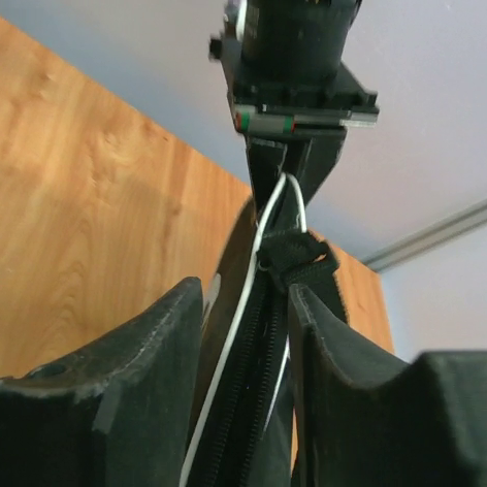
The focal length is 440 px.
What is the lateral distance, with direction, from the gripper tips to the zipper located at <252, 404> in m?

right by 0.002

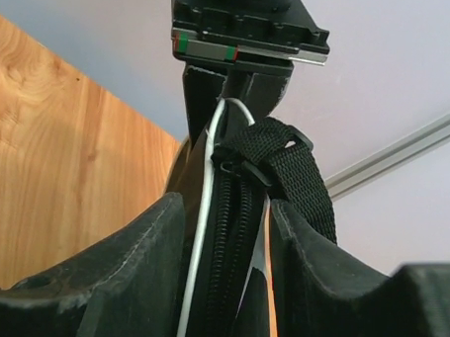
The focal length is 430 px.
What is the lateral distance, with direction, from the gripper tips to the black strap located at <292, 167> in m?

right by 0.023

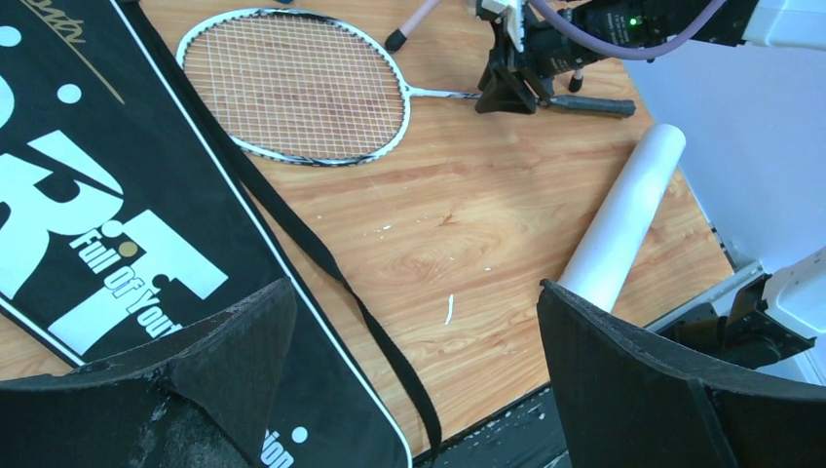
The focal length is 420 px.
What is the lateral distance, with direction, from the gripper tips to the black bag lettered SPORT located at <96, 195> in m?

left by 0.244

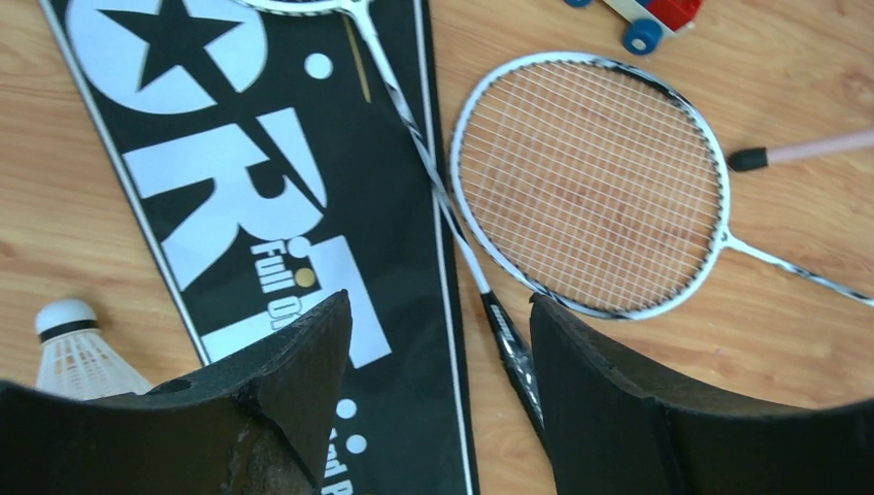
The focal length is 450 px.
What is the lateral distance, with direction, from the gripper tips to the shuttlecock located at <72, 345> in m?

left by 0.203

